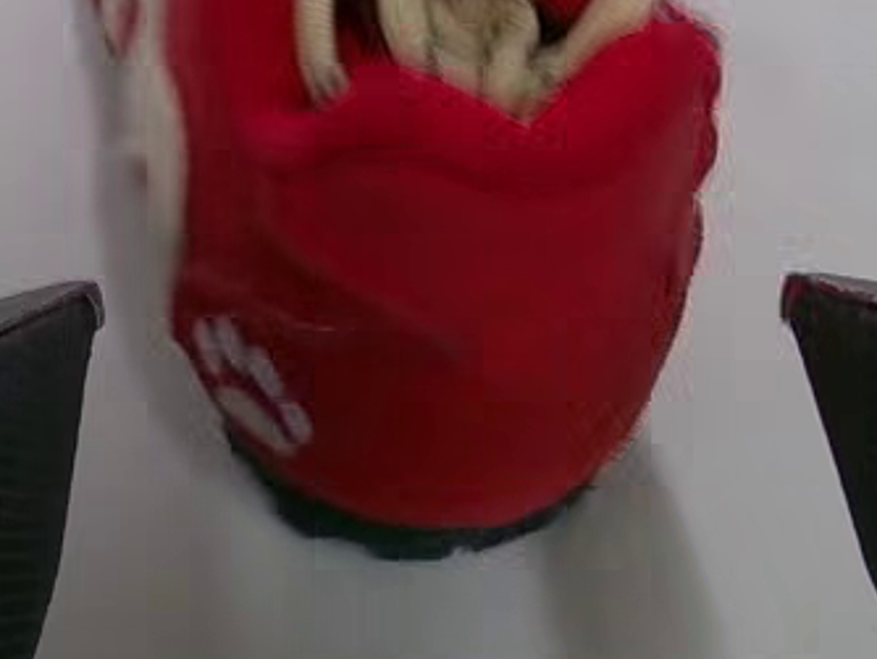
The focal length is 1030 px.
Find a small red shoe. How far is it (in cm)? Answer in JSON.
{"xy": [429, 221], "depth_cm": 8.5}
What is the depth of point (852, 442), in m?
0.089
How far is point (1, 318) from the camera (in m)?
0.085
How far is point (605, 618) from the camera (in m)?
0.119
